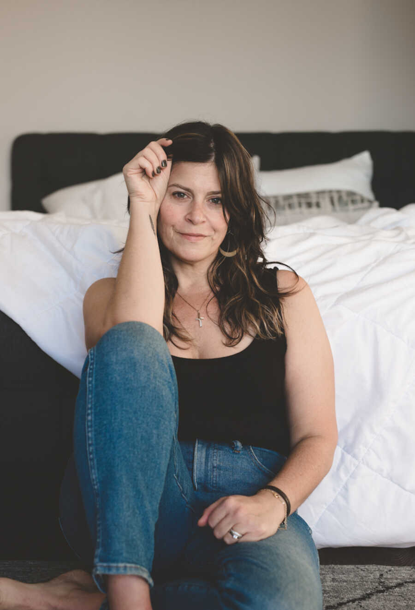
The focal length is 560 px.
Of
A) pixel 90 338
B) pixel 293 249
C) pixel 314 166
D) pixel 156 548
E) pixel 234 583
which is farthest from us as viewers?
pixel 314 166

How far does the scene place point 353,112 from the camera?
11.0 feet

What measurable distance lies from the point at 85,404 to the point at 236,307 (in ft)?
1.55

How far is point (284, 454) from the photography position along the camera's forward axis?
116cm

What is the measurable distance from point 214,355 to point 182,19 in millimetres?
2640

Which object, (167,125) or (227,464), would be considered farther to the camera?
(167,125)

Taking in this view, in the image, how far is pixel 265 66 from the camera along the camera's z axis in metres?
3.24

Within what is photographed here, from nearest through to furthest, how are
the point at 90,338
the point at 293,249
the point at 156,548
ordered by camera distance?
the point at 156,548, the point at 90,338, the point at 293,249

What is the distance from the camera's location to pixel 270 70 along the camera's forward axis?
3246 millimetres

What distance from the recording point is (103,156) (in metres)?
3.03

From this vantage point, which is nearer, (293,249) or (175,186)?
(175,186)

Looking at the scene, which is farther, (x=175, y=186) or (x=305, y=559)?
(x=175, y=186)

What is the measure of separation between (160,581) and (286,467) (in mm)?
303

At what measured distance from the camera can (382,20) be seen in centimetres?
324

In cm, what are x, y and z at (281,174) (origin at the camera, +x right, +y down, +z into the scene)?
(38, -67, 286)

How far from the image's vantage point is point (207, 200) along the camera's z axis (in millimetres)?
1276

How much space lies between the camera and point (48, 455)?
4.27 feet

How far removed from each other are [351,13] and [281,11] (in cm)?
41

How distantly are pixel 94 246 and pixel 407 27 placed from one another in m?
2.78

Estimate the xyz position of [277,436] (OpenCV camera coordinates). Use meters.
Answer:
(0.14, 0.27, 1.14)

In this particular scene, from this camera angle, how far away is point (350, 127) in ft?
11.0

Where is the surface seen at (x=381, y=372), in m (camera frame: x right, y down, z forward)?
(0.39, 0.15, 1.26)

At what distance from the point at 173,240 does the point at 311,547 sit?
0.70 meters
